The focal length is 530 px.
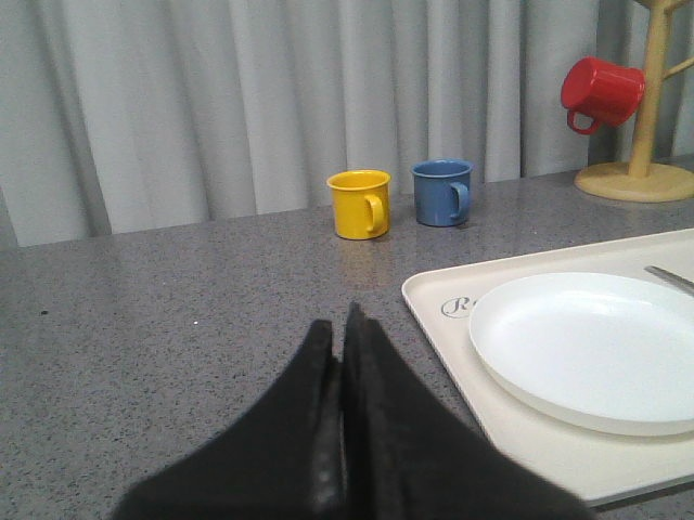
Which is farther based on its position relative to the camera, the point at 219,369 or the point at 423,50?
the point at 423,50

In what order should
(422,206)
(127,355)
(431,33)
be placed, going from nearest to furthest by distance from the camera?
(127,355), (422,206), (431,33)

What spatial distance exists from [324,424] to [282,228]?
2.073ft

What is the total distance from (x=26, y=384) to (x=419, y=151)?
1.875 ft

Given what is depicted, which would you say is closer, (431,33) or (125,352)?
(125,352)

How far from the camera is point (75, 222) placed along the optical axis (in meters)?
0.729

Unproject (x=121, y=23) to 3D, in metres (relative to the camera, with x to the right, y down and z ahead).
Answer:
(-0.273, -0.257, 0.648)

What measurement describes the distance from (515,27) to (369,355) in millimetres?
746

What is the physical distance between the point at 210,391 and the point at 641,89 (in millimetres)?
597

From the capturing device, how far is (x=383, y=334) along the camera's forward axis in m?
0.110

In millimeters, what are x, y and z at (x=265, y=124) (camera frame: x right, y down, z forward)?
(-112, -152, 720)

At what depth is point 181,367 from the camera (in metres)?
0.427

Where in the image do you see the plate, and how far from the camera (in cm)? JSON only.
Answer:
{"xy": [591, 347], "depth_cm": 40.0}

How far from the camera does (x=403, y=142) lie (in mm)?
787

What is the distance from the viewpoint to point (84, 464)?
0.339m

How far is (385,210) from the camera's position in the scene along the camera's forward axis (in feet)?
2.100

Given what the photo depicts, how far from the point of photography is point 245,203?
0.774 meters

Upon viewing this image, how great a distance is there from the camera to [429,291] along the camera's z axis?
0.504 m
